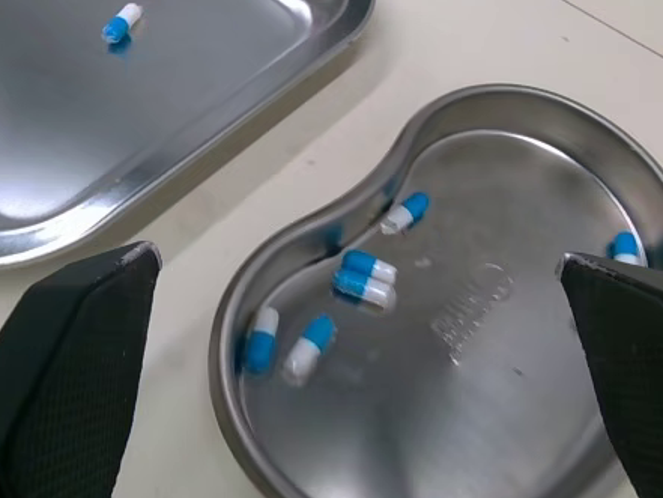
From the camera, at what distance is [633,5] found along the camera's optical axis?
29.1 centimetres

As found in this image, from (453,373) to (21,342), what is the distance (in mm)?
145

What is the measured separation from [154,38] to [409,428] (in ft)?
0.623

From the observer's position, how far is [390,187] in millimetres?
204

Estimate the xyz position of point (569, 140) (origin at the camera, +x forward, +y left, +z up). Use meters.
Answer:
(0.227, -0.092, 0.042)

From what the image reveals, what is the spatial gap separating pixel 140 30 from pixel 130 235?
105 millimetres

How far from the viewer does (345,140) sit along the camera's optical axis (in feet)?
0.754

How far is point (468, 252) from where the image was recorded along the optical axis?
20.9cm

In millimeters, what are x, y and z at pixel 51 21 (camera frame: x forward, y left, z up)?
(248, 123, 99)

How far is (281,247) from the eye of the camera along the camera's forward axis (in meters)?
0.179

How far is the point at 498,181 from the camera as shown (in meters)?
0.225

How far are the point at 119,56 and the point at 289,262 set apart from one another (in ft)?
0.416

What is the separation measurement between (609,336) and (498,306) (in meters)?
0.111

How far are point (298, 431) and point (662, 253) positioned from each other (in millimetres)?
141

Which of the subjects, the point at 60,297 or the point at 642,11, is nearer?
the point at 60,297

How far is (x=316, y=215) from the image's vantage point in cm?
18.6

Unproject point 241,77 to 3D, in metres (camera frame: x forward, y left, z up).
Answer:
(0.241, 0.038, 0.071)

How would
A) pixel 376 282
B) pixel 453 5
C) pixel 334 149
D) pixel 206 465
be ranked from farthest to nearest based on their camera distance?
pixel 453 5 → pixel 334 149 → pixel 376 282 → pixel 206 465

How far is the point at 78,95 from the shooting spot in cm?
23.0

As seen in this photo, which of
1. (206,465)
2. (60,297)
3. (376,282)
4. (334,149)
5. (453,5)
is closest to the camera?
(60,297)

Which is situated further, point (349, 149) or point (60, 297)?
point (349, 149)

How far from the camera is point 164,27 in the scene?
252 mm
